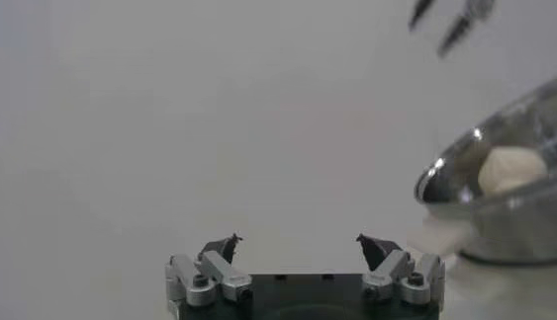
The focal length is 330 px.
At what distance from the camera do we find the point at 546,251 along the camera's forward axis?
249mm

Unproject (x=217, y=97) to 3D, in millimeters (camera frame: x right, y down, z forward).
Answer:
(-118, -121, 633)

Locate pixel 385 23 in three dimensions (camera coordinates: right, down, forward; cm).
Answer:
(20.9, -26.7, 63.7)

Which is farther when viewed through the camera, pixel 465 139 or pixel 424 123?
pixel 424 123

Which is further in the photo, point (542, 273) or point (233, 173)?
point (233, 173)

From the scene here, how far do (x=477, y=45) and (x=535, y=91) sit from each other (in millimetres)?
251

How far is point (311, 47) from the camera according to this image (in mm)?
635

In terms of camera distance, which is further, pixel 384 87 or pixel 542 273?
pixel 384 87

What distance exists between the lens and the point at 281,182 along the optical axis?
24.98 inches

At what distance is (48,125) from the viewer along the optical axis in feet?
2.06

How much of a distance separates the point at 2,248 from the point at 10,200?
93mm

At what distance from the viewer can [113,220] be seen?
62.8 cm

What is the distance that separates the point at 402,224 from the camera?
642 millimetres

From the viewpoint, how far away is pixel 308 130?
2.084 feet

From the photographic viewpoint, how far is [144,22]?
2.081 feet

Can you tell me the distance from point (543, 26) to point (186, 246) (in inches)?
32.39

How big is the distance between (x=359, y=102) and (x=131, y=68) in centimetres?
44.7
